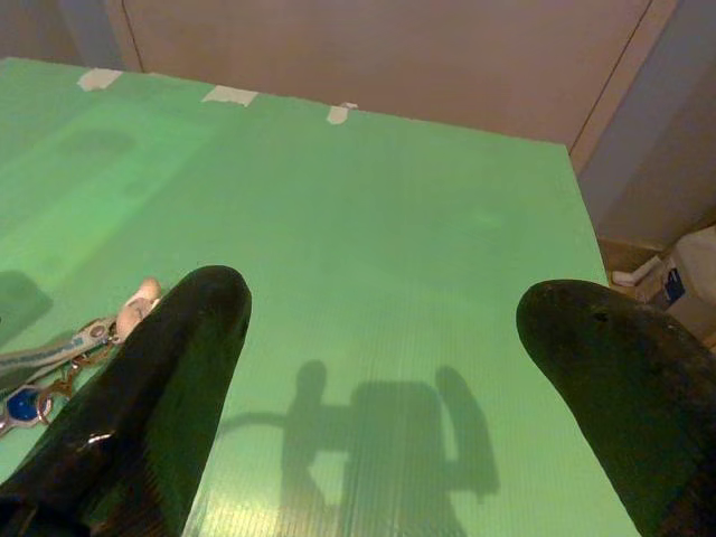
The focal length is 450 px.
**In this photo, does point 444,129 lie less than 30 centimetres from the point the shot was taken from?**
No.

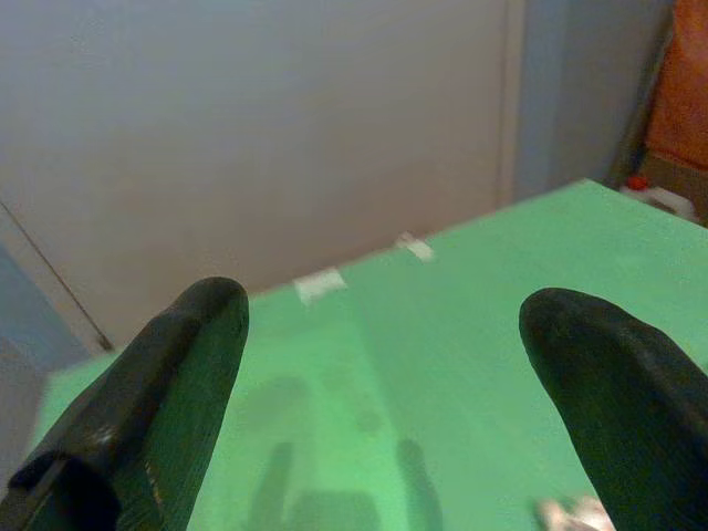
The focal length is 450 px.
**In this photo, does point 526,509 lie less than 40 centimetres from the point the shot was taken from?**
Yes.

